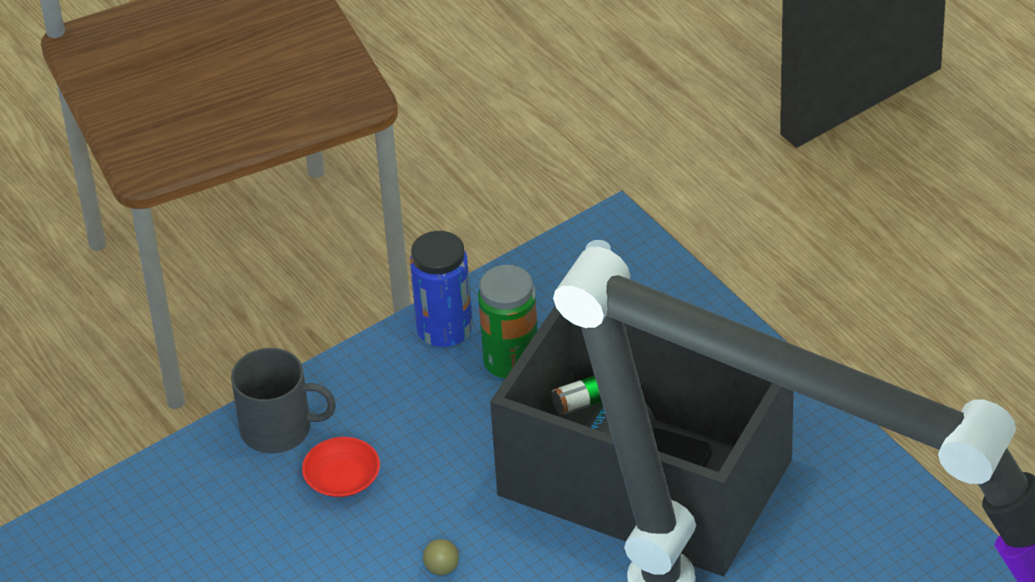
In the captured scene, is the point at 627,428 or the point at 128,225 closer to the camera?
the point at 627,428

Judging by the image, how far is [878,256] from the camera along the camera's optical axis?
516.2 centimetres

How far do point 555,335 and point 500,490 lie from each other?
0.198 metres

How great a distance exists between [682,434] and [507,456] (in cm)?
24.3

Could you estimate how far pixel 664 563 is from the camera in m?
3.718

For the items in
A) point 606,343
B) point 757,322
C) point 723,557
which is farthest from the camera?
point 757,322

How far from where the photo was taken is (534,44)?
18.197 feet

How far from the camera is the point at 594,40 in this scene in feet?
18.198

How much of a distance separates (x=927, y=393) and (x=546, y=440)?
1.292m

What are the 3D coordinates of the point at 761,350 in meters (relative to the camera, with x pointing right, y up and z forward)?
(0.256, -0.062, 3.416)

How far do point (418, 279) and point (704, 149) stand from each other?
4.637 feet

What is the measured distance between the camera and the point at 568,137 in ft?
17.667

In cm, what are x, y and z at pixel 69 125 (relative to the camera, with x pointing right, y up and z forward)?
(-69.5, 25.7, 505.1)

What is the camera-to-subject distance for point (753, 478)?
3.813 meters

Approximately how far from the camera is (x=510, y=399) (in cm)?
383.3

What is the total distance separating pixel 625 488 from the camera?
12.465 ft

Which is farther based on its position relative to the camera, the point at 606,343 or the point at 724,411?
the point at 724,411

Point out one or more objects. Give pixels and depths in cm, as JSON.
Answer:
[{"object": "bowl", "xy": [340, 466], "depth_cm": 396.8}]
